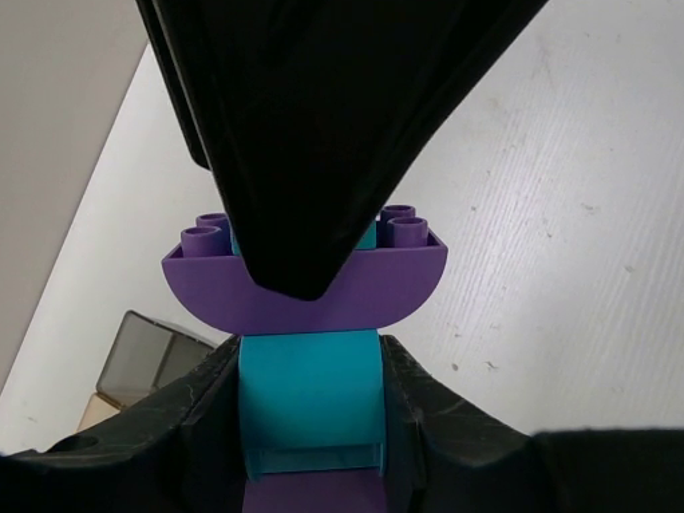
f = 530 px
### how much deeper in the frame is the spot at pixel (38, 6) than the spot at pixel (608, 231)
around 0.143 m

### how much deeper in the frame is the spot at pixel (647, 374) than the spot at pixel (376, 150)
around 0.280 m

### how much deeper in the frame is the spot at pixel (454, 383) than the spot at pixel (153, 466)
around 0.335 m

